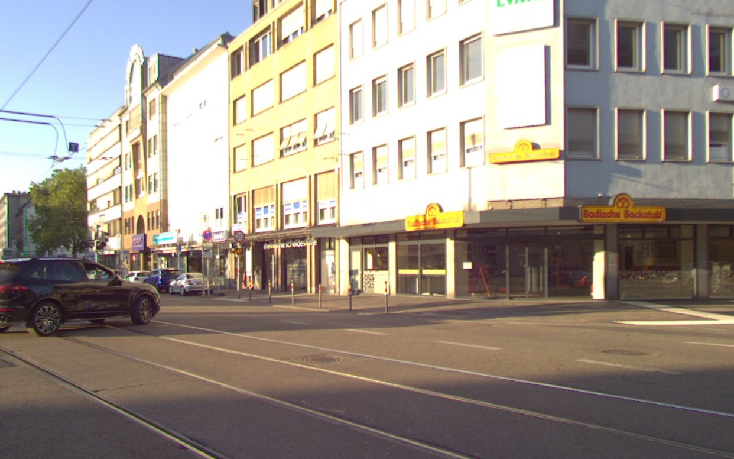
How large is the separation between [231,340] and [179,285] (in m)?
23.3

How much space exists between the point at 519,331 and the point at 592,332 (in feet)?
5.20

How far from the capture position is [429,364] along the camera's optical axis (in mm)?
8977

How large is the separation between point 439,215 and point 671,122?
9015 mm

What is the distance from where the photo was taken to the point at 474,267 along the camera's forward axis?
77.0 ft

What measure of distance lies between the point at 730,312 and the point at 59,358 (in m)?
18.8

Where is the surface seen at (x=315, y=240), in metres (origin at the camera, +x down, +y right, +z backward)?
(0.58, -2.80, -31.34)

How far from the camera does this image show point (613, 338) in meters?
12.5

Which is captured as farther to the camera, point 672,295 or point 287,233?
point 287,233

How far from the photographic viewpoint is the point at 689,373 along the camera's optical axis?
322 inches

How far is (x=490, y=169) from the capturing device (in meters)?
21.8

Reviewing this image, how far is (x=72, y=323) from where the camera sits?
12867 mm

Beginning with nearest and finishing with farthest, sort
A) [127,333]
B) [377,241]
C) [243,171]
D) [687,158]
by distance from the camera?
[127,333] → [687,158] → [377,241] → [243,171]

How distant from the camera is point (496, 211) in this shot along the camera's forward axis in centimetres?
2181

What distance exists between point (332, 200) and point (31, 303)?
63.1 feet

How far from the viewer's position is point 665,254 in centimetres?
2862

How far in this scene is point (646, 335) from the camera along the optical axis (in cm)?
1336

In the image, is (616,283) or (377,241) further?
(377,241)

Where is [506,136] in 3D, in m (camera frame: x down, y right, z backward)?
(-3.19, 4.89, -21.74)

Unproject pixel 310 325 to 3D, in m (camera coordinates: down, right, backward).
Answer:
(2.50, -1.54, -15.66)

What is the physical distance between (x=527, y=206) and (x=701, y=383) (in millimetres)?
14437

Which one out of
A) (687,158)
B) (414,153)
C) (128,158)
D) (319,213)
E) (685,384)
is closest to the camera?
(685,384)

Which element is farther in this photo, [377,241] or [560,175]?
[377,241]
